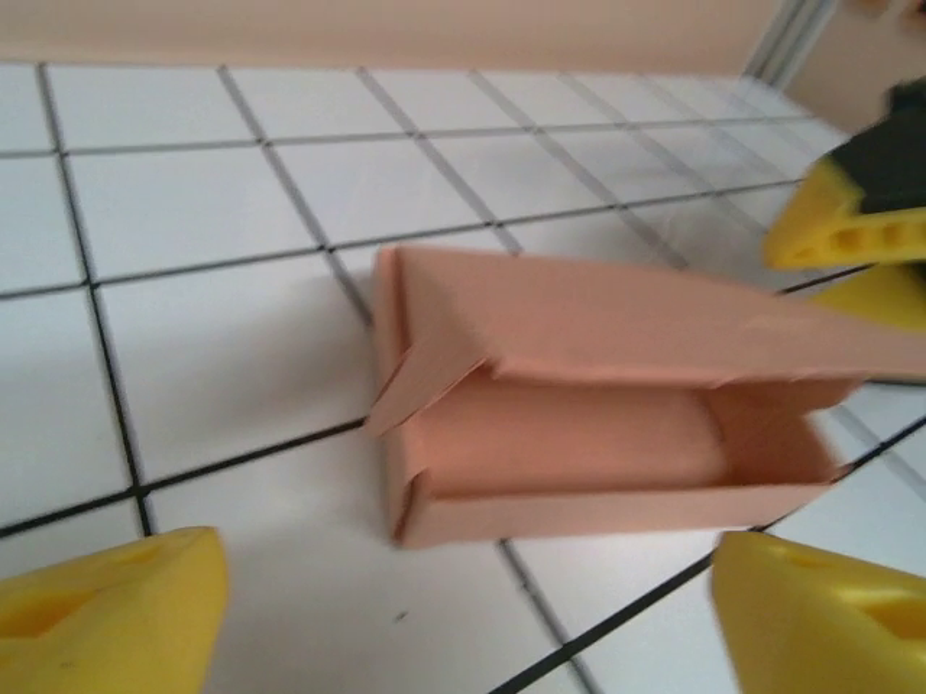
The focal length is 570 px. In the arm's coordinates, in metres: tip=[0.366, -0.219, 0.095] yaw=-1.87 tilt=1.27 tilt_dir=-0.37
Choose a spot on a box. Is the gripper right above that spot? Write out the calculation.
Box: at (565, 396)
Spot straight below the gripper: below the image
Error right in the image ≈ 0.064 m
Error up in the image ≈ 0.119 m
Image right, in the arm's axes = (cos(yaw), sin(yaw)) = (cos(-1.87), sin(-1.87)) = (-0.295, -0.956)
Image up, in the arm's axes = (-sin(yaw), cos(yaw)) = (0.956, -0.295)
Move = error right · image right + error up · image up = 0.064 · (-0.295, -0.956) + 0.119 · (0.956, -0.295) = (0.095, -0.096) m
Goal = tip + move = (0.366, -0.219) + (0.095, -0.096) = (0.461, -0.315) m
Distance to move = √(0.095² + (-0.096)²) = 0.135 m
Lined up (within 0.02 m)? 0.135 ≥ 0.02, so no
